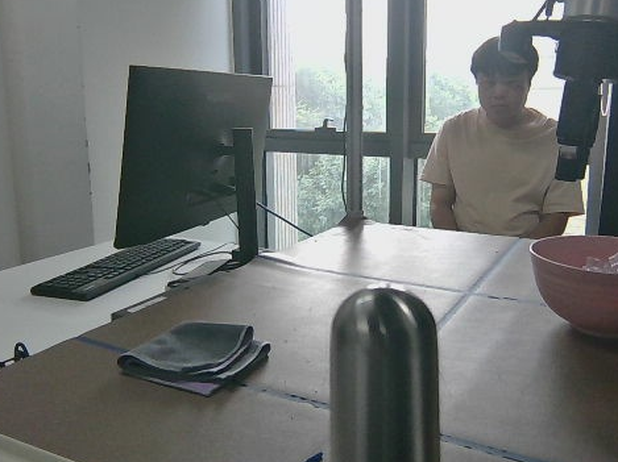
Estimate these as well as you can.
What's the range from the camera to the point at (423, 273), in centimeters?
104.7 cm

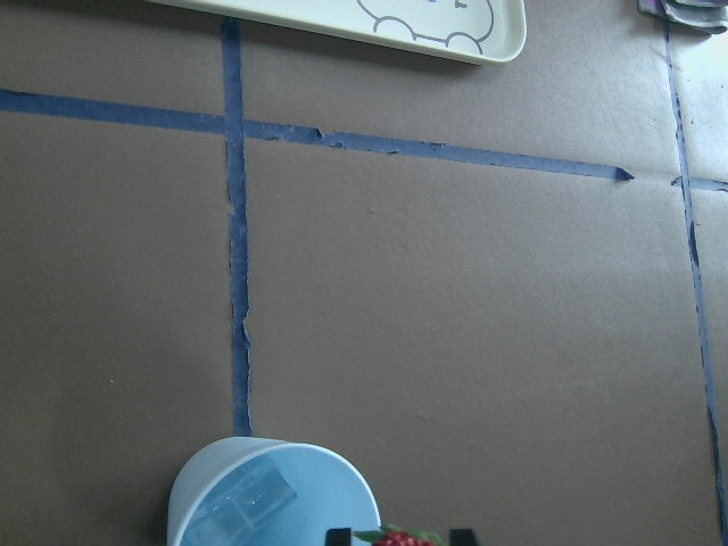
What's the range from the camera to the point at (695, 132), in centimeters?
47.8 cm

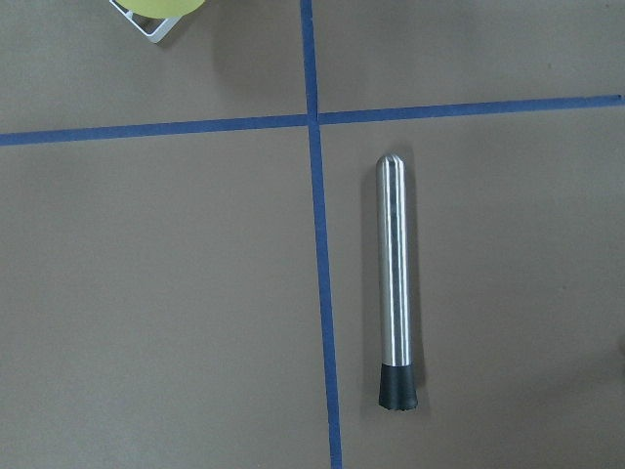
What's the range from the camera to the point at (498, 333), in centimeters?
39.6 cm

